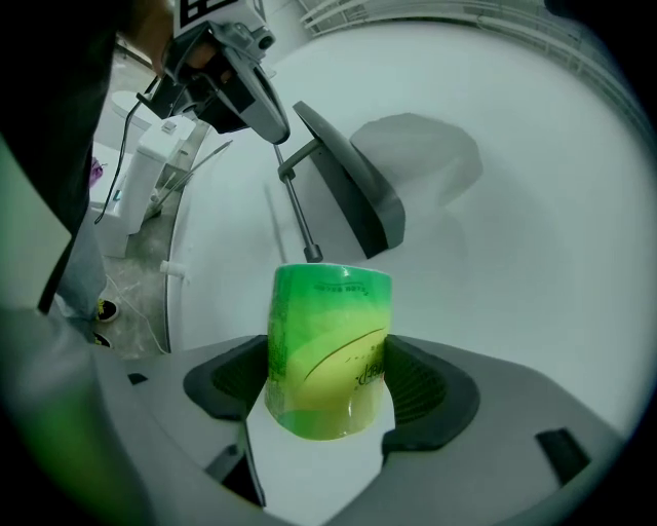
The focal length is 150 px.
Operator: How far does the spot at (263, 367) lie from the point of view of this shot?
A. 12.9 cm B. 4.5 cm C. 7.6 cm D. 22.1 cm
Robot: C
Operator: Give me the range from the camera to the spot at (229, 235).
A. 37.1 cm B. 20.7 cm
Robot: A
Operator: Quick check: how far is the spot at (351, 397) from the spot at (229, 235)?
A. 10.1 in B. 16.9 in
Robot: B
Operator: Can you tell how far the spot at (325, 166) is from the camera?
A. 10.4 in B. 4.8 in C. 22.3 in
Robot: A
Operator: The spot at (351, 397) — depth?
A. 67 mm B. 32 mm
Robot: A
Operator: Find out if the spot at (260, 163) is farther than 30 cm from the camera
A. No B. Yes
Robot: B
